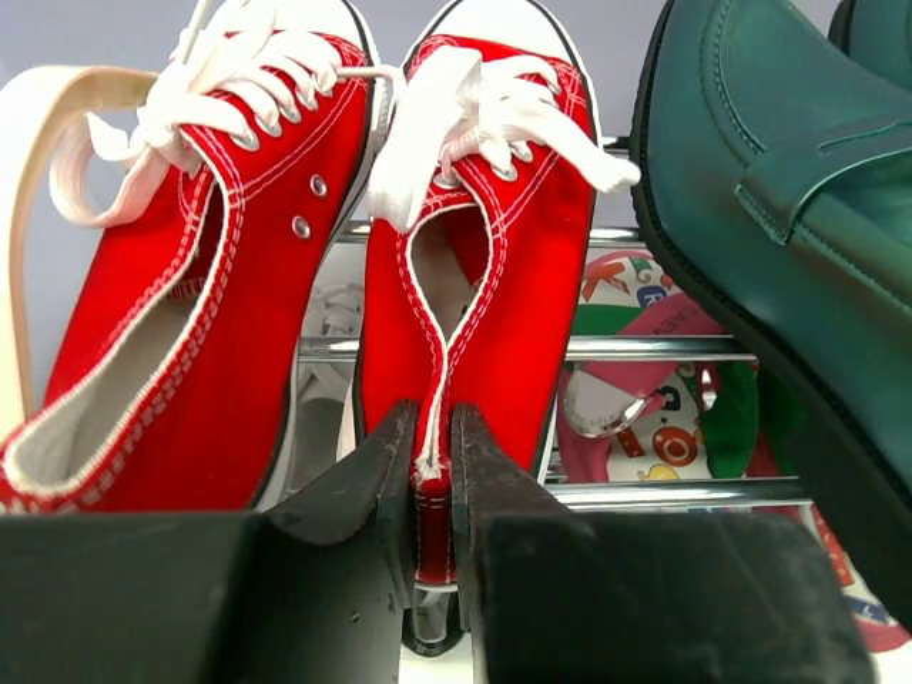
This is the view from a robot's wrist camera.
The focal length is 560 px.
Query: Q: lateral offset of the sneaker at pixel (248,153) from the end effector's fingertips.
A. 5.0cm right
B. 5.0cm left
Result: B
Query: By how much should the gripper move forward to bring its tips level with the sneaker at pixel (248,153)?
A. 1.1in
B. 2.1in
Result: B
